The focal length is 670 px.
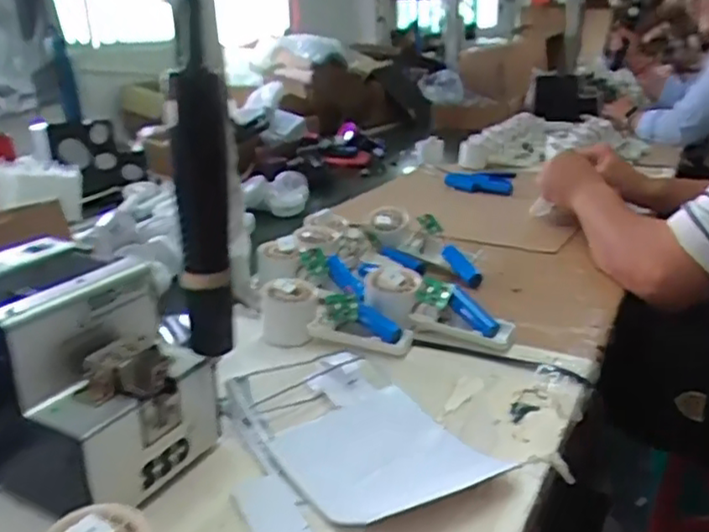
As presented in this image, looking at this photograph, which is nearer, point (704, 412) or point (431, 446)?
point (431, 446)

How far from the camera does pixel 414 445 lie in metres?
0.512

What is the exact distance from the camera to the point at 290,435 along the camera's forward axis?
20.86 inches

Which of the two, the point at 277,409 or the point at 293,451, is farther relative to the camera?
the point at 277,409

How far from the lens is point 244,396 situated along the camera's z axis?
55.1 centimetres

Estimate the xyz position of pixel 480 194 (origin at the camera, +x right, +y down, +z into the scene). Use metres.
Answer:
(0.236, -0.134, 1.258)

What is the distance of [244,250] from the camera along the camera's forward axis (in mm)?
798

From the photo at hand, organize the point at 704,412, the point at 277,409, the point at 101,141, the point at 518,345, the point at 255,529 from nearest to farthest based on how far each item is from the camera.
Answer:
the point at 255,529, the point at 277,409, the point at 518,345, the point at 704,412, the point at 101,141

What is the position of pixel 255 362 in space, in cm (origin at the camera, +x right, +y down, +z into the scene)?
(-10.2, 10.0, 69.3)

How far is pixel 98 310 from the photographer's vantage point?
1.551ft

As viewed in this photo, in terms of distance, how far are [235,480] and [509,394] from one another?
0.795ft

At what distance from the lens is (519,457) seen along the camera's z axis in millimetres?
510

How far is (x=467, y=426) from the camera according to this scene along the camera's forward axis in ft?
1.795

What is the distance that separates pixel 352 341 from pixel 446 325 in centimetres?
9.9

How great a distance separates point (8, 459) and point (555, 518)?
473 mm

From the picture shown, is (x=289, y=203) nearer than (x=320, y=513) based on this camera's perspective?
No

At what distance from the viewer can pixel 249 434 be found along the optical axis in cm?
53.7

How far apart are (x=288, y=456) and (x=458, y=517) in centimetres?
13.4

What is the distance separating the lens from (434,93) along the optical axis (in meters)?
2.322

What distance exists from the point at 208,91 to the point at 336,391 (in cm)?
28.0

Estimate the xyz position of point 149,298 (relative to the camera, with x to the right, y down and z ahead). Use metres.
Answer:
(-0.160, 0.025, 0.523)

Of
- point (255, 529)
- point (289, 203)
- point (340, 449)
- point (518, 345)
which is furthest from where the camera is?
point (289, 203)

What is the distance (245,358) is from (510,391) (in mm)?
276
